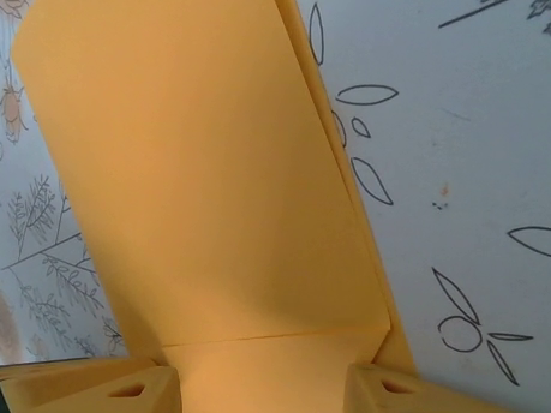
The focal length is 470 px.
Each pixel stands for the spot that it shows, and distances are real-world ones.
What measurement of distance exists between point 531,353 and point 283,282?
4.7 centimetres

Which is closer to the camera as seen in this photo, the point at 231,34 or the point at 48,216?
the point at 231,34

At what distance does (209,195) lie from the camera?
10.8cm

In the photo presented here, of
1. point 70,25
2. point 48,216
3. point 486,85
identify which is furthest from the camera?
point 48,216

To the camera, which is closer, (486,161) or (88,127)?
(486,161)

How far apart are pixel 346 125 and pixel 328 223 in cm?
1.9

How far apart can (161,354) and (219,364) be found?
0.026 metres

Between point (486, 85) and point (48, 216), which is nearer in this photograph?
point (486, 85)

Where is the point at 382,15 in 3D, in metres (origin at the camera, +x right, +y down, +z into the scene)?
(0.017, -0.030, 0.076)

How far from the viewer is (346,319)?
0.302ft

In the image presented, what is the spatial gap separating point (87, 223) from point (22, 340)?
10.3cm

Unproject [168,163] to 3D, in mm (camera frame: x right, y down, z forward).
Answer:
(-26, -10, 115)

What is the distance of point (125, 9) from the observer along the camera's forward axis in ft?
0.370

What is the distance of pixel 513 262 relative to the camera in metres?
0.071

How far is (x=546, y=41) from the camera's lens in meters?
0.063

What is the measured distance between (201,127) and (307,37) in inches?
1.29

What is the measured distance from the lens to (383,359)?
3.50 inches

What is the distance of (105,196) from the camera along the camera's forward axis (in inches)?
5.36

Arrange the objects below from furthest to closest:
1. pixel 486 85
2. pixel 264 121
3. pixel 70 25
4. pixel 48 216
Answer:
pixel 48 216
pixel 70 25
pixel 264 121
pixel 486 85

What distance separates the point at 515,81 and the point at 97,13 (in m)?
0.101

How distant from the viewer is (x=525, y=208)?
0.069m

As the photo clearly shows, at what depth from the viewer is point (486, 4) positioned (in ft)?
0.218

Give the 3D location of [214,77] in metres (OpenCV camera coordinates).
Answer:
(-0.013, -0.027, 0.100)
